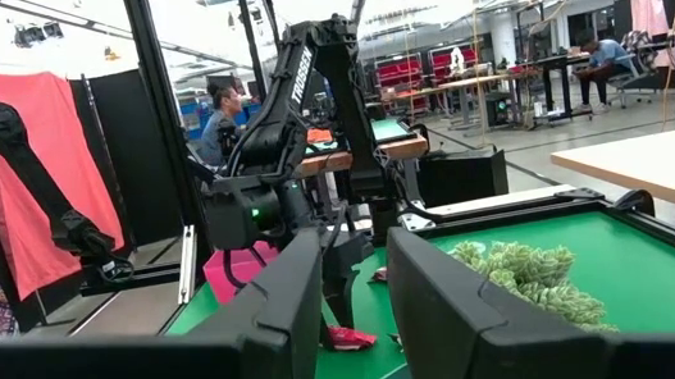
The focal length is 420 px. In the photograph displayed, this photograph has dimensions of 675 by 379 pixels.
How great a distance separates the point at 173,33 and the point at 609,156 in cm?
449.6

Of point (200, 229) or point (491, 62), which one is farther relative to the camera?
point (491, 62)

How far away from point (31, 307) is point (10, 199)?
0.792m

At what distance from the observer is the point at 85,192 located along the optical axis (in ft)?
11.014

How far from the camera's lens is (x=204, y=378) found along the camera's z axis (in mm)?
34

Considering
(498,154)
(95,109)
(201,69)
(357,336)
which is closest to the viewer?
(357,336)

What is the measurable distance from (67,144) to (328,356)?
3609mm

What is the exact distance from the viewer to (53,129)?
10.352 feet

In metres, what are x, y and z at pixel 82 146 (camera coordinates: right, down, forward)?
(-2.173, -0.365, 3.390)

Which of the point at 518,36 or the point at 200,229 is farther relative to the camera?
the point at 518,36

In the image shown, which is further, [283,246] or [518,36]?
[518,36]

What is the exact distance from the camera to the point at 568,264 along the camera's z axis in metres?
0.329

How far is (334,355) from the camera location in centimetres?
47.9

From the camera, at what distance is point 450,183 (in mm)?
2711

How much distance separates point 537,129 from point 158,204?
13.404 ft

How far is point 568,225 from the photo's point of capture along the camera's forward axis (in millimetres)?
713

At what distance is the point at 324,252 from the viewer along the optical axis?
45.5 centimetres

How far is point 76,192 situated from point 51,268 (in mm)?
677

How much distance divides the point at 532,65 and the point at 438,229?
4796mm

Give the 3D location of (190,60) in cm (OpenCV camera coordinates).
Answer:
(-170.8, -149.2, 468.2)

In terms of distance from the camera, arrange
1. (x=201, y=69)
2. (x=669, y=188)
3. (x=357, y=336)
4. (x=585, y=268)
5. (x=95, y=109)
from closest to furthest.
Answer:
(x=357, y=336)
(x=585, y=268)
(x=669, y=188)
(x=95, y=109)
(x=201, y=69)

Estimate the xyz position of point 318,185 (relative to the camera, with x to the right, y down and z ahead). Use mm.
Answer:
(-122, -29, 2583)

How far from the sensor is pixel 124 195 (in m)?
3.716
